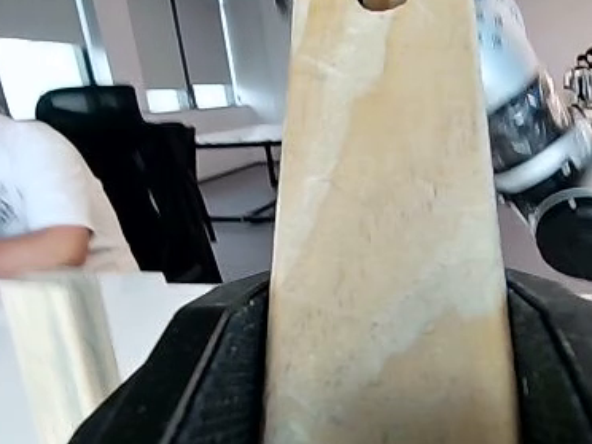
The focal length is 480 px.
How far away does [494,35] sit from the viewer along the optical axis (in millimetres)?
256

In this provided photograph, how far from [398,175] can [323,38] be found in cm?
3.2

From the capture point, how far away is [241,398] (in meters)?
0.07

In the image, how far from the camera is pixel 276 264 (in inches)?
3.19

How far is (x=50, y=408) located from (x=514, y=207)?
29.5cm

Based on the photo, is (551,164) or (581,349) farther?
(551,164)

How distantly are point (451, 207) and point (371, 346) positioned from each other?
2.6 cm

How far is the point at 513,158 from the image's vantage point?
0.29 m

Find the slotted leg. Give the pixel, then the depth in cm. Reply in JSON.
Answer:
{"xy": [381, 249], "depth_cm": 7.7}

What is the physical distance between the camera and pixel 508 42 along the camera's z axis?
259mm

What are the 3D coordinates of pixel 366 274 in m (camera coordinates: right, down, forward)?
(0.011, 0.008, 0.076)

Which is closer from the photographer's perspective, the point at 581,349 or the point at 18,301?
the point at 581,349

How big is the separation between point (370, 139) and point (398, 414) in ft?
0.15

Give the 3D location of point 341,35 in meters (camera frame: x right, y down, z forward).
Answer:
(0.009, -0.035, 0.093)

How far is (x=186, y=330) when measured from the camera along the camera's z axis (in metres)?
0.07

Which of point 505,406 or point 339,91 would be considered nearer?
point 505,406

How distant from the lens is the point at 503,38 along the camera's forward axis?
10.14 inches

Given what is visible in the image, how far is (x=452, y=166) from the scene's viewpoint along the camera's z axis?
7.9 cm
